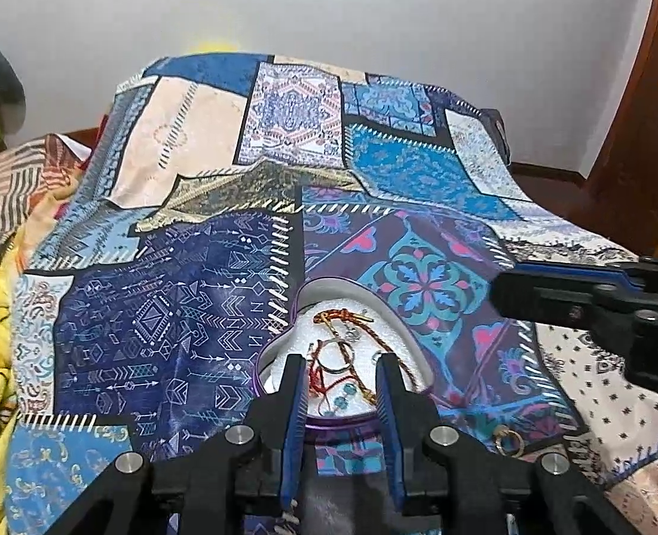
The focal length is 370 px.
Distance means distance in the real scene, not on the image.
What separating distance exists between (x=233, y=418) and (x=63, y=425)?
14.9cm

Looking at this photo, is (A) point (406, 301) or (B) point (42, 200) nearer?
(A) point (406, 301)

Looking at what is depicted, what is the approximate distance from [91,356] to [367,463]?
198 millimetres

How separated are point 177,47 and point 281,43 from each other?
1.287 feet

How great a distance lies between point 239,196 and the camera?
368mm

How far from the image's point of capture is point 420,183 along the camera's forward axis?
21.00 inches

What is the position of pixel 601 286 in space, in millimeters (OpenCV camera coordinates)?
(86, 6, 93)

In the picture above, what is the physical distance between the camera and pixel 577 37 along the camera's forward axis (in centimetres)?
123.2

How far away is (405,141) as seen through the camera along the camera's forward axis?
626 millimetres

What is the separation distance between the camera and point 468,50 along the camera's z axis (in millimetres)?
1286

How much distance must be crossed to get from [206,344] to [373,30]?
1.391 m

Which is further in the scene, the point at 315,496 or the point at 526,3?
the point at 526,3

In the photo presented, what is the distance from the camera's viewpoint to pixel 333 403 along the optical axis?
185 mm

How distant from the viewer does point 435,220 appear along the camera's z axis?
0.337 m

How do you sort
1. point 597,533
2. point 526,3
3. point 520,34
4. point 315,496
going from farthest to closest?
point 520,34 > point 526,3 > point 315,496 > point 597,533

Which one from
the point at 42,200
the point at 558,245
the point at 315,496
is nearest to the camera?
the point at 315,496

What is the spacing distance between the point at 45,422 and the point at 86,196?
307mm

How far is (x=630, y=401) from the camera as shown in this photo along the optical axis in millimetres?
209

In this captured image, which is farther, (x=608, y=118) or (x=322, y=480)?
(x=608, y=118)

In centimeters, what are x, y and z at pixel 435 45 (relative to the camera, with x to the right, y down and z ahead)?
(42.5, -91.2, 126.2)

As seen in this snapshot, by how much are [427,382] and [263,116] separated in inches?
20.84

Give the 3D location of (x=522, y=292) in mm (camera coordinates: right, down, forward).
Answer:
(70, 9, 120)

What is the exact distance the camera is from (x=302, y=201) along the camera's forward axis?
1.100 feet
